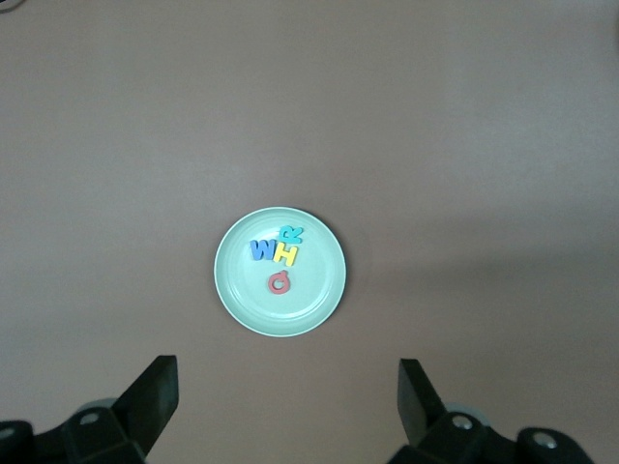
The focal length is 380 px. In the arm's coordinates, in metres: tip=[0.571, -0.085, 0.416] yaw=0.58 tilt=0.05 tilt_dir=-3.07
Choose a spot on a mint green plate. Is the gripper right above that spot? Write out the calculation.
Mint green plate: pixel (291, 313)
Spot straight below the gripper: (318, 258)
Offset right in the image ≈ -0.045 m
Offset up in the image ≈ -0.088 m
Image right, in the arm's axes = (cos(yaw), sin(yaw)) = (cos(0.58), sin(0.58)) = (0.836, 0.548)
Image up, in the arm's axes = (-sin(yaw), cos(yaw)) = (-0.548, 0.836)
Move = offset right × image right + offset up × image up = -0.045 × (0.836, 0.548) + (-0.088) × (-0.548, 0.836) = (0.011, -0.098) m
Target = tip + move = (0.571, -0.085) + (0.011, -0.098) = (0.582, -0.183) m
Length of the move = √(0.011² + (-0.098)²) = 0.099 m
Lined up (within 0.02 m)? 0.099 ≥ 0.02, so no
